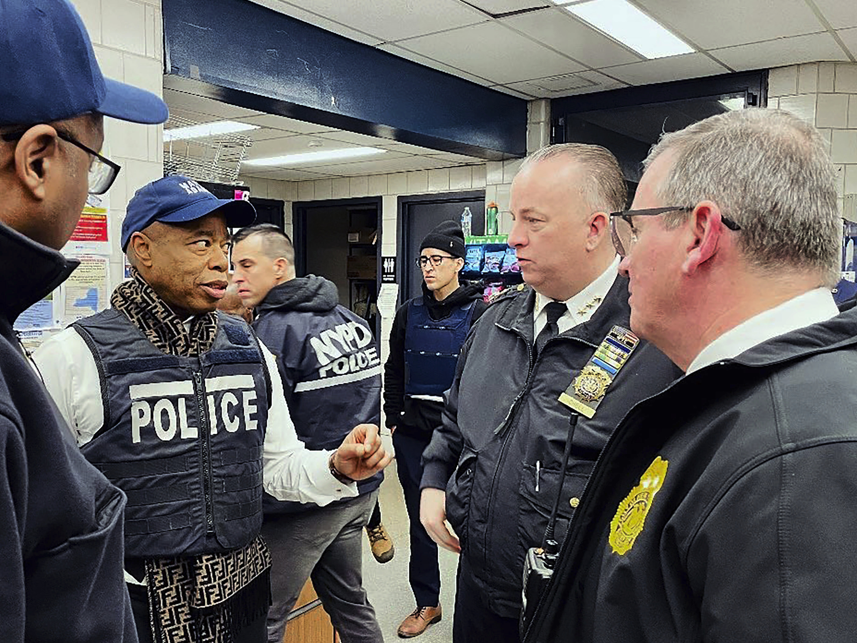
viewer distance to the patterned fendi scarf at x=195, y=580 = 65.0in.
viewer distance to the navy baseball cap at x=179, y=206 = 69.5in.
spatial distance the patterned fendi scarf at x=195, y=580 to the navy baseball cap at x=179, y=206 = 25.5in.
